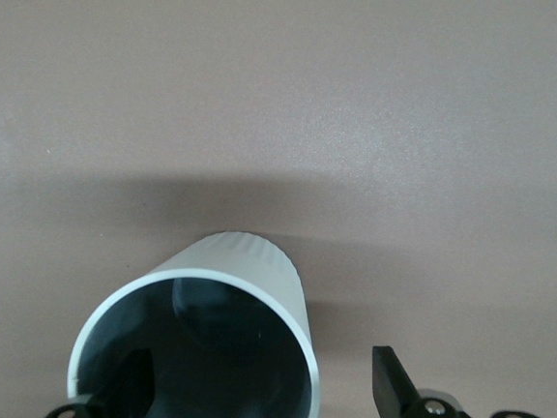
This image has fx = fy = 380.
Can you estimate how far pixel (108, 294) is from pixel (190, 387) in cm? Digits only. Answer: 7.6
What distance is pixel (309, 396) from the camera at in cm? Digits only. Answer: 12.0
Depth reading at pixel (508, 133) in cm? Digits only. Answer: 19.7
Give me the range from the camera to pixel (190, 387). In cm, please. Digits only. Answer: 17.7
